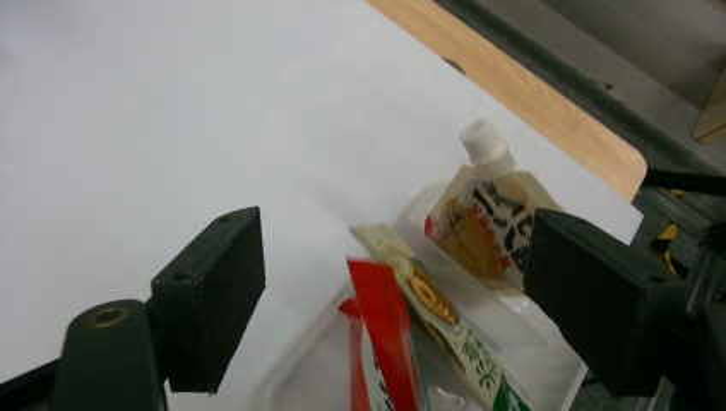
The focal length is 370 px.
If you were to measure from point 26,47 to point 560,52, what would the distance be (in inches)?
58.76

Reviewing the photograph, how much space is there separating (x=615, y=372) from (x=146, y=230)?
0.316 meters

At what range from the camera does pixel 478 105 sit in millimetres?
395

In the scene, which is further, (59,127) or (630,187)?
(630,187)

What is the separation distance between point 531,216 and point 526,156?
7.89 inches

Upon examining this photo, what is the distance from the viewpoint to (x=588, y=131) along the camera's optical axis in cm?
43.3

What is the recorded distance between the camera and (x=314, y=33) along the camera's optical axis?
1.300ft

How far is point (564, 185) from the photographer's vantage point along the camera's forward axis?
1.232 feet

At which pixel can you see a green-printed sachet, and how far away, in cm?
[446, 329], 17.2 cm

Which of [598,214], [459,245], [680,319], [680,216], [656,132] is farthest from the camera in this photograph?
[656,132]

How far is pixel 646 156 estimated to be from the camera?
122.8 centimetres

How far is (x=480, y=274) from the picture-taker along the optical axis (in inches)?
10.07

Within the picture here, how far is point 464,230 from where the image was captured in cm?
25.6

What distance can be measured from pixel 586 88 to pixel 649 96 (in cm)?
24.9

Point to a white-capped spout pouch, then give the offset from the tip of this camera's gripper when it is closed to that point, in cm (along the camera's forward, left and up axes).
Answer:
[485,220], offset (12.9, -7.1, -0.3)

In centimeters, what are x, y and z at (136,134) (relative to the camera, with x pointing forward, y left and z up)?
(32.4, 19.8, 6.2)

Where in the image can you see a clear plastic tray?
[295,377]

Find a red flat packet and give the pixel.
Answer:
(382,341)

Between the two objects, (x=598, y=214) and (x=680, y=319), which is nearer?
(x=680, y=319)

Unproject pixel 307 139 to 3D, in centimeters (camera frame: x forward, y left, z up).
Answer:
(34.8, 5.1, 6.1)

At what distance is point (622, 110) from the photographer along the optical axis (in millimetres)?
1284
